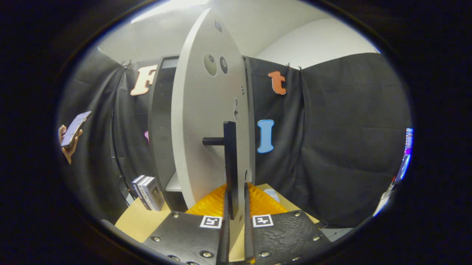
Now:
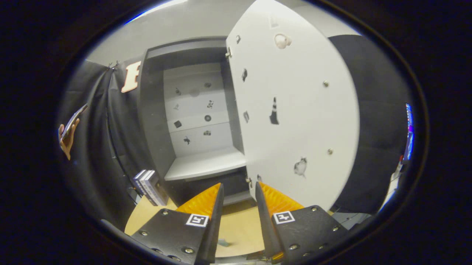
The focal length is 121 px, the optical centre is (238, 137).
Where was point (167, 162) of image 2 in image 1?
[168, 174]
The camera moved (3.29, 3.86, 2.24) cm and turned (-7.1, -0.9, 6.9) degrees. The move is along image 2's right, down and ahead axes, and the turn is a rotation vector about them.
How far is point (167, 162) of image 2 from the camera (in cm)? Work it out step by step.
Same point in image 1: (168, 174)
Lens distortion: too large to triangulate
Depth: about 46.4 cm
